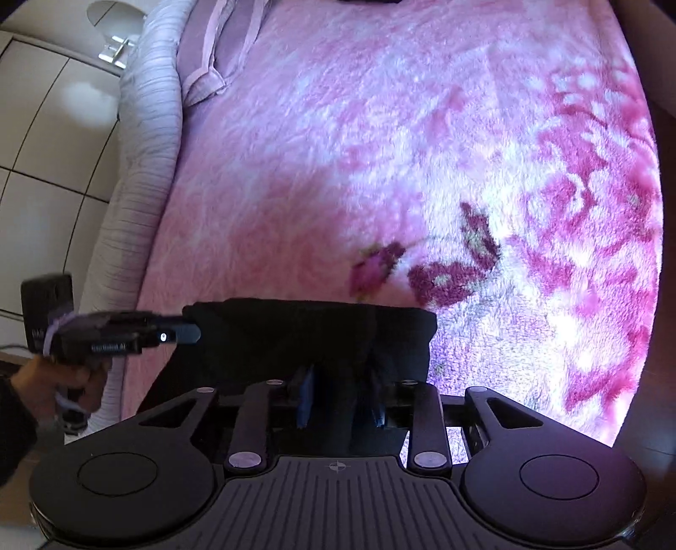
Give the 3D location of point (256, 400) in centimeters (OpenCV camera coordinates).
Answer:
(-2.3, 3.0, 8.1)

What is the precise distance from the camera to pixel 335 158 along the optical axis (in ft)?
1.072

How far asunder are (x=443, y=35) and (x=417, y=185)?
229mm

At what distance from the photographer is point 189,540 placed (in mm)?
32

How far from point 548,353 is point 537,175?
0.424ft

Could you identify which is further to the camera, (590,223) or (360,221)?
(360,221)

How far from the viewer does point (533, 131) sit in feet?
0.628

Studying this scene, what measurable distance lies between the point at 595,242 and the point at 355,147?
0.252 metres

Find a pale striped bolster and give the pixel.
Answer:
(140, 177)

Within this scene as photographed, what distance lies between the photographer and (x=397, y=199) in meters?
0.262

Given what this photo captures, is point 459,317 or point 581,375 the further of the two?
point 459,317

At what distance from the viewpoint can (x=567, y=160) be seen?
17.2 centimetres

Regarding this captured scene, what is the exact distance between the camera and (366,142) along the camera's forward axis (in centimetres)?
30.1

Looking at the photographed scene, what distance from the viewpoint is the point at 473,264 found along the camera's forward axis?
20.8cm

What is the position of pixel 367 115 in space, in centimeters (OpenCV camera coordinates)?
(3.1, -20.1, 31.1)

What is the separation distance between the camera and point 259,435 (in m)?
0.063

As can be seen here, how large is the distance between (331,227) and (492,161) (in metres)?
0.164

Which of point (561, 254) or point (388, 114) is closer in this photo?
point (561, 254)
